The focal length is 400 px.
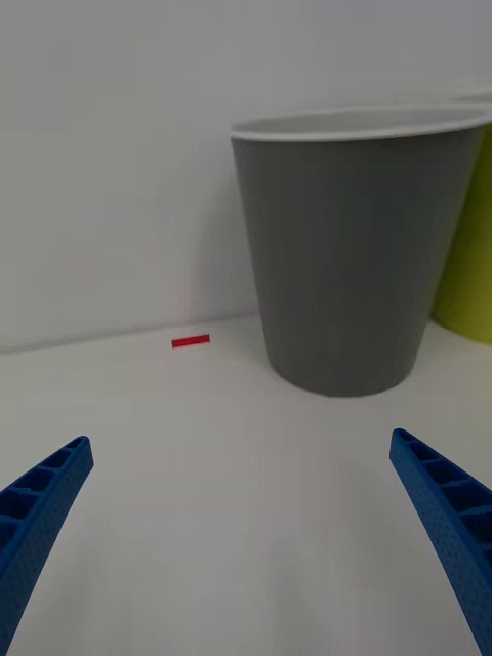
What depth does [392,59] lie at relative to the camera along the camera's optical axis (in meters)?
0.41

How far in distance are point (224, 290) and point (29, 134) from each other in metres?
0.26

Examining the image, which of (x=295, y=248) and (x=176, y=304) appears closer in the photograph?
(x=295, y=248)

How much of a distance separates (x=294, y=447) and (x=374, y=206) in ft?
0.67

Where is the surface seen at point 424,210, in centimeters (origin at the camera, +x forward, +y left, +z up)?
(27.6, -12.4, 8.3)

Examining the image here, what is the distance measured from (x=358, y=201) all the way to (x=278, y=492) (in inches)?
8.68

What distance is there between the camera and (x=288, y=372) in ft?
1.29

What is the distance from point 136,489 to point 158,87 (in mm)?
376

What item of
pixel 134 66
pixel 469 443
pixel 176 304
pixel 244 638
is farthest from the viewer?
pixel 176 304

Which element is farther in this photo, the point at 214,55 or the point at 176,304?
the point at 176,304

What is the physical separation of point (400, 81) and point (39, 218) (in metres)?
0.41

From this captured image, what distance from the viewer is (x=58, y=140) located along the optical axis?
1.335 feet

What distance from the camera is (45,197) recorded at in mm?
429

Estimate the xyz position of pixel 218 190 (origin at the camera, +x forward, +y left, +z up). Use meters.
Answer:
(0.450, 0.029, 0.157)

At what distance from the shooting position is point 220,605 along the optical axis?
0.24 meters

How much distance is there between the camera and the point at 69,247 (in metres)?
0.45

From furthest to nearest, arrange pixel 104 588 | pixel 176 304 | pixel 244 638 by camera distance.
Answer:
pixel 176 304 → pixel 104 588 → pixel 244 638

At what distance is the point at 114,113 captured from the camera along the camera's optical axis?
40.3cm

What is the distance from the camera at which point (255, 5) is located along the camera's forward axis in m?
0.37

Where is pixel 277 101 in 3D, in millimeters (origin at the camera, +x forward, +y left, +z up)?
(413, -34, 235)

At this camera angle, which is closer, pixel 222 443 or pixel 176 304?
pixel 222 443

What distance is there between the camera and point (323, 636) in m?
0.23

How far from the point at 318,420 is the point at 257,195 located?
0.675 ft
